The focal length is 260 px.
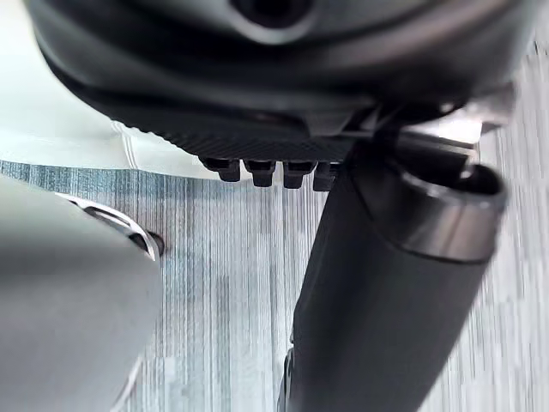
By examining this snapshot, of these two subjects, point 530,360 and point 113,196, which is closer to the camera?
point 113,196

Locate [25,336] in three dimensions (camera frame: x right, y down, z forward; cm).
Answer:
(-9.5, 4.3, 9.1)

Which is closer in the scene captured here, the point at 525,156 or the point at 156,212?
the point at 156,212

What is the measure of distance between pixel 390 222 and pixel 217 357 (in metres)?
0.641

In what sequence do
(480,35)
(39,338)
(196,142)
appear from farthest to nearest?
1. (39,338)
2. (196,142)
3. (480,35)

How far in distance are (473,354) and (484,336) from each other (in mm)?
77

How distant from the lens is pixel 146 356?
0.530 meters

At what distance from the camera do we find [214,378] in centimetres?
57.1

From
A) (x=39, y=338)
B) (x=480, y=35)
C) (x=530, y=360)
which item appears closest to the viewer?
(x=480, y=35)

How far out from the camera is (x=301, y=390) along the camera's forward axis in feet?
0.219

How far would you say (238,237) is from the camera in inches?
23.82

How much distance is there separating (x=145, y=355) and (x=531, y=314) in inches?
52.42

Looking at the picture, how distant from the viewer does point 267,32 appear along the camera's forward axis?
3.7 centimetres

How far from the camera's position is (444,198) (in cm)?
3.7

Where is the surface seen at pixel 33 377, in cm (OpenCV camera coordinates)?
(-9.2, 5.8, 9.0)

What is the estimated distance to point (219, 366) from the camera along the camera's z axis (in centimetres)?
57.6

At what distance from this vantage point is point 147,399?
528 mm

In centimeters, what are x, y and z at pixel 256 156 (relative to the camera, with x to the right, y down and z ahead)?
(-0.8, -1.7, 7.0)

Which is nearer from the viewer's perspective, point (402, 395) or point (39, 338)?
point (402, 395)

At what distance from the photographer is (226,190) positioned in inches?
23.67

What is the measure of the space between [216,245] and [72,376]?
481 millimetres

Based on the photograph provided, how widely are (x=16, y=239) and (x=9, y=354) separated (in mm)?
45
